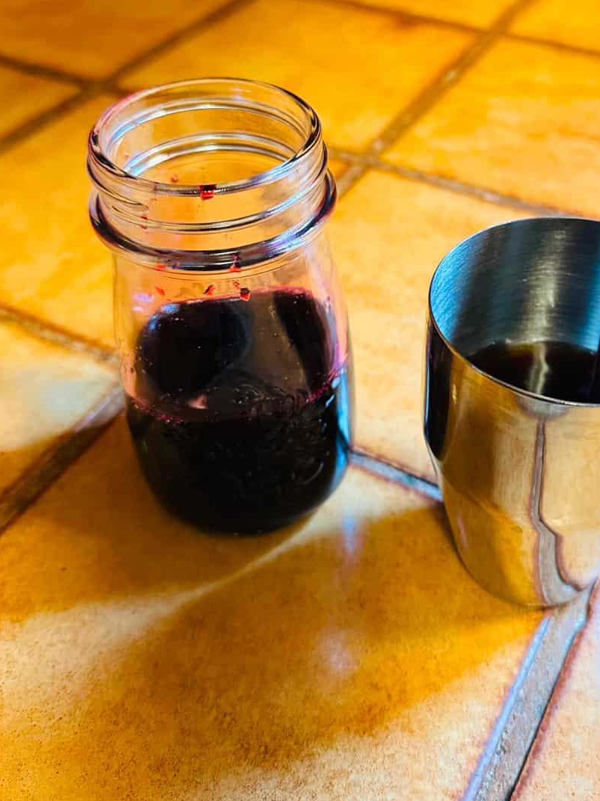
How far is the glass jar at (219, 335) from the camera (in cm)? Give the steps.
Endpoints: (190, 81), (270, 532)
Actual size ≈ 18.4 cm
Apparent size = √((270 - 190)² + (532 - 81)²) = 458 px
Focal length ≈ 930 px
Distance from the camera = focal length × actual size / apparent size = 930 × 18.4 / 458 = 37.4 cm
